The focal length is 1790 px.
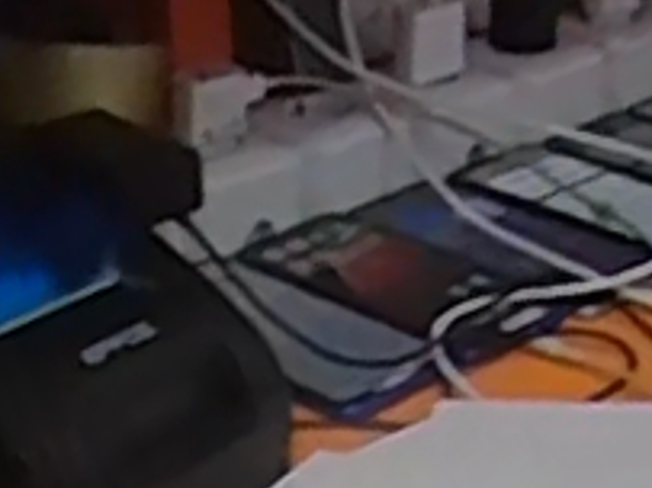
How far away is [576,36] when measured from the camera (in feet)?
3.75

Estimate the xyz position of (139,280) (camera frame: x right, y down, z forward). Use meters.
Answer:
(-0.076, 0.015, 0.731)

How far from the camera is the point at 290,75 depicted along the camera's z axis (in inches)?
39.56

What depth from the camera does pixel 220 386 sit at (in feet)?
2.28

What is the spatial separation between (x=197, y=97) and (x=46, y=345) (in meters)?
0.29

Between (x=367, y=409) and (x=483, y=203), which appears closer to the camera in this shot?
(x=367, y=409)

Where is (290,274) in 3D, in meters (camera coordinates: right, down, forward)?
(-0.018, 0.015, 0.908)

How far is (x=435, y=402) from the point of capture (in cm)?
78.5

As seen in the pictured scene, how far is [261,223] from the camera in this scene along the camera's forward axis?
941mm

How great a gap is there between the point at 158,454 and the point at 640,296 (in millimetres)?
294

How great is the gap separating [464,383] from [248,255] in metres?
0.17

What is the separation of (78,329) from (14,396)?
0.128 feet

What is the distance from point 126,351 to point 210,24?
355mm

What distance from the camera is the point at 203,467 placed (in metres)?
0.69

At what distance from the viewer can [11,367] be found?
0.65 meters

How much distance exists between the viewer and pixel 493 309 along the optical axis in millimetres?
842

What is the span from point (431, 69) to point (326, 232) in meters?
0.15

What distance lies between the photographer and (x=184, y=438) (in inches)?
26.97

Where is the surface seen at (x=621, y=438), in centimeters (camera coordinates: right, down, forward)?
(11.8, 7.7, 71.6)
